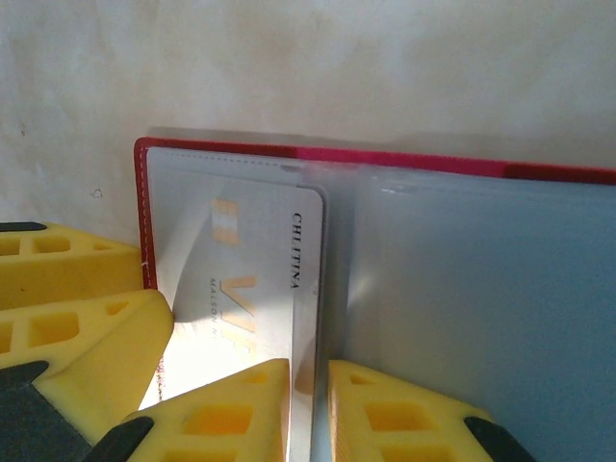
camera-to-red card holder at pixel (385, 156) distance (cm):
8
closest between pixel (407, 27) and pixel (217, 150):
pixel (407, 27)
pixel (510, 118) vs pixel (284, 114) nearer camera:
pixel (510, 118)
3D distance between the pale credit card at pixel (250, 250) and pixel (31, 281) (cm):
7
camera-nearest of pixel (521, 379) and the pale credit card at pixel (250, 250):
pixel (521, 379)
